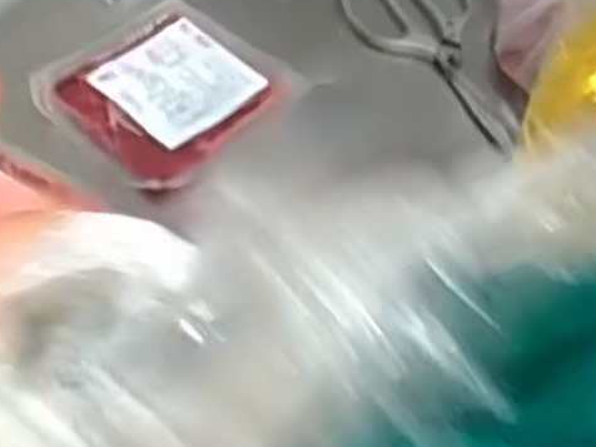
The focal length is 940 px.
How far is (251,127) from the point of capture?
2.283ft

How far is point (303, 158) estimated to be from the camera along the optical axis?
71.2cm

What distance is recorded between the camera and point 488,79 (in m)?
0.727

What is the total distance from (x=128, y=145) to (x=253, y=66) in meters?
0.120

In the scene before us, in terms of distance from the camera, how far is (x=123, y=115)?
2.294 feet

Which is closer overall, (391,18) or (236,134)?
(236,134)

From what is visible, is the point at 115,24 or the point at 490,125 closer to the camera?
the point at 490,125

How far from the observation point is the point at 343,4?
756mm

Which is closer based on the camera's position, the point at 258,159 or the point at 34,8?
the point at 258,159

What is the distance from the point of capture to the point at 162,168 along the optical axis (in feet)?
2.219

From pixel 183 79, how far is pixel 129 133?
0.212 ft

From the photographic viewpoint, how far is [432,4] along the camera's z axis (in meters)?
0.775

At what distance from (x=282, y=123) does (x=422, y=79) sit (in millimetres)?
120

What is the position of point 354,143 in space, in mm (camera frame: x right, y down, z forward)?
(44, -62, 718)

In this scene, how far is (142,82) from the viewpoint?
72.0 cm

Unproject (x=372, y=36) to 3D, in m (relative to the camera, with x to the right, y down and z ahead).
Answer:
(0.060, -0.151, 0.754)

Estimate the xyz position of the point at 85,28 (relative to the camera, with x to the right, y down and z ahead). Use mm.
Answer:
(-182, -167, 801)

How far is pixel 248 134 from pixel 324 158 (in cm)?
6.3

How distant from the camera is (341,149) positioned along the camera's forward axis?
717 mm

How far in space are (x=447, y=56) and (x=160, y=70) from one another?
226mm

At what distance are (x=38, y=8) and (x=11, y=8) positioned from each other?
0.078 feet
